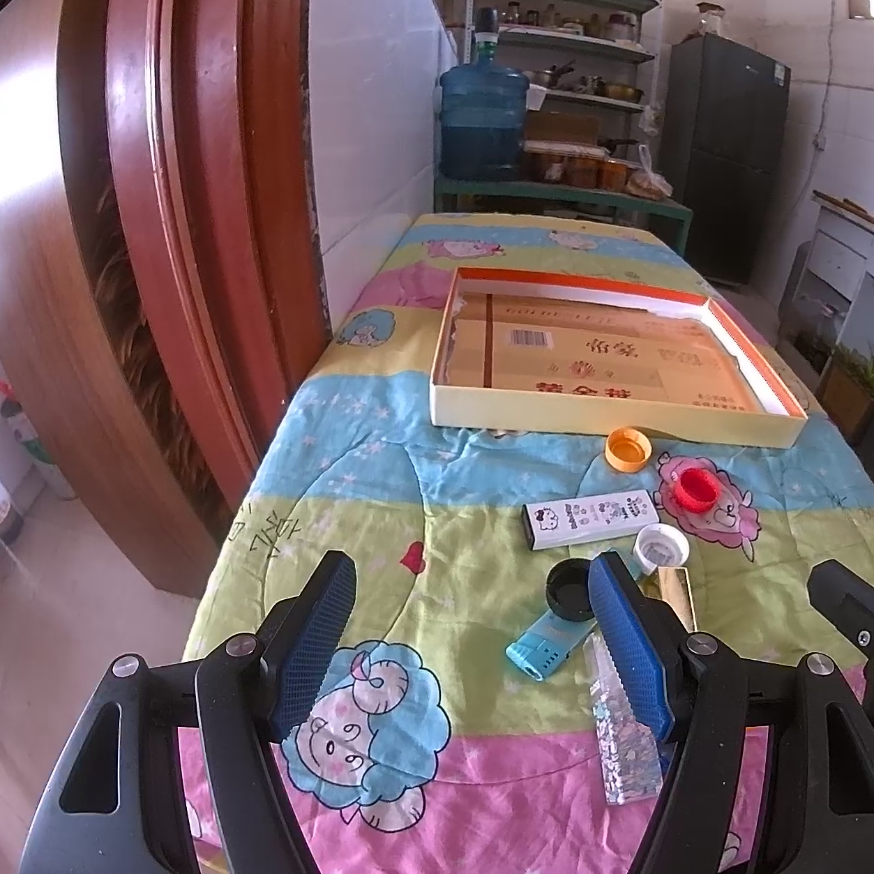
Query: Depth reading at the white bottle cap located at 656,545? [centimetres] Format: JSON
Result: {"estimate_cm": 21.5}
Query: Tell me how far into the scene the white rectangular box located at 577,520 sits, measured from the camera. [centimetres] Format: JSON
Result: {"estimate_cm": 22.7}
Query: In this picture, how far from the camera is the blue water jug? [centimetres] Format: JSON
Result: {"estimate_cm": 98.1}
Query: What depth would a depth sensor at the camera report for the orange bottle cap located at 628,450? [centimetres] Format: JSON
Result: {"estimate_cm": 27.6}
